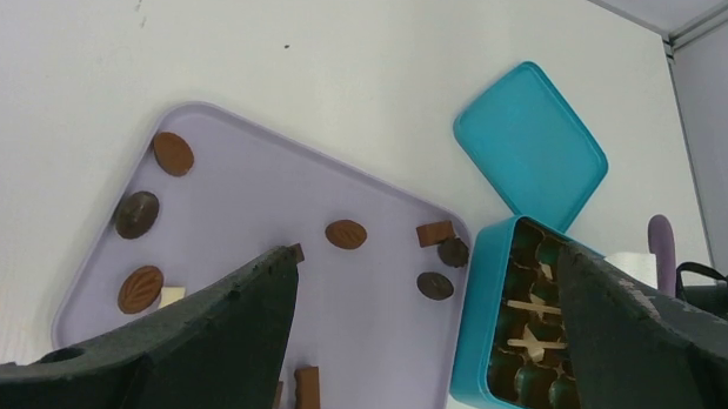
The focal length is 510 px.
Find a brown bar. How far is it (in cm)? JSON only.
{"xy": [308, 376], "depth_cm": 38.8}
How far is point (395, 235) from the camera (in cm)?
48.6
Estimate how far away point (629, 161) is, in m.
0.725
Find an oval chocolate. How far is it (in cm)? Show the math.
Location: (139, 207)
Endpoints: (124, 238), (147, 191)
Apparent size = sqrt((147 - 124)^2 + (238 - 191)^2) = 52 px
Real size: about 3.6 cm
Depth = focal length * real size / apparent size = 510 * 3.6 / 52 = 35.3 cm
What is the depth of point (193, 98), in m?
0.426
